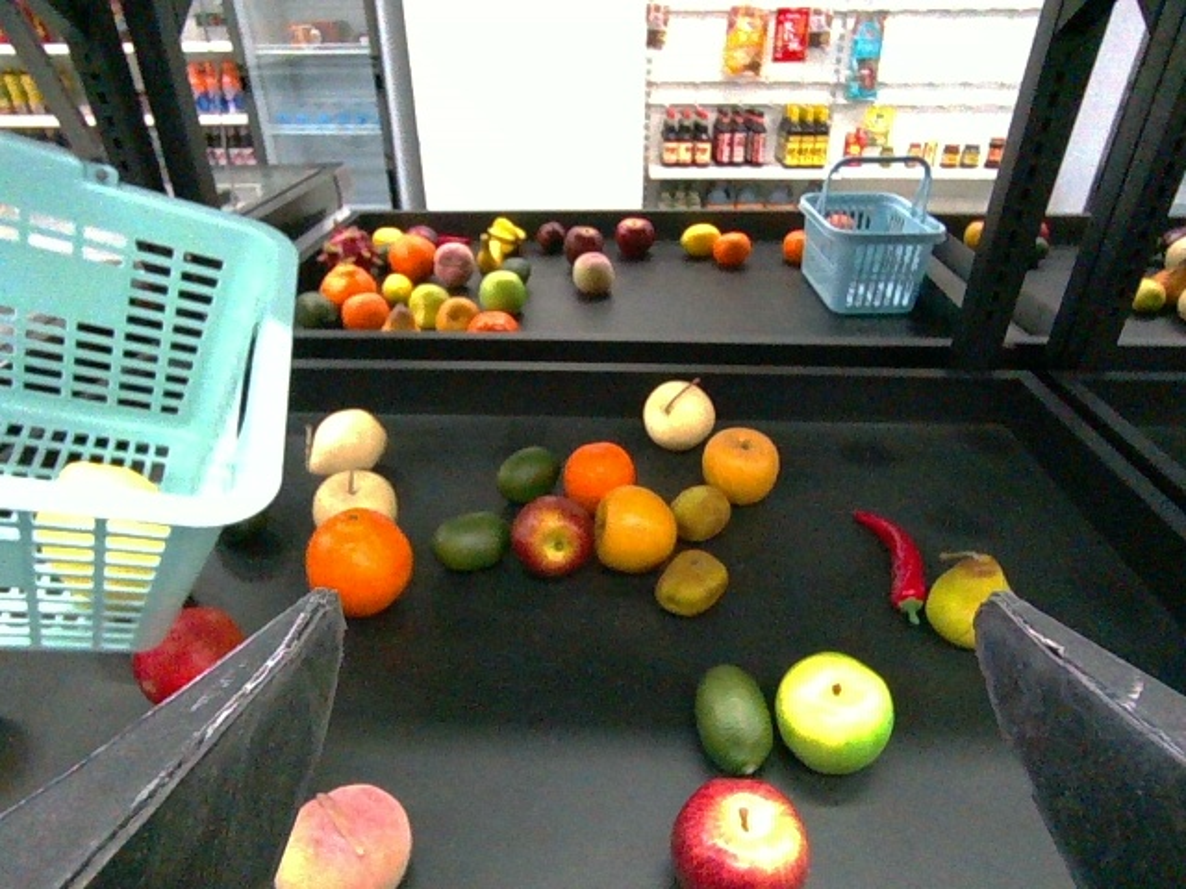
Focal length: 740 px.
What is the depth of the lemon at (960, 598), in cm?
67.0
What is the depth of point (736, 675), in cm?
59.5
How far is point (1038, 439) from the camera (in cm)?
94.3
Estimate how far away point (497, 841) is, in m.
0.518
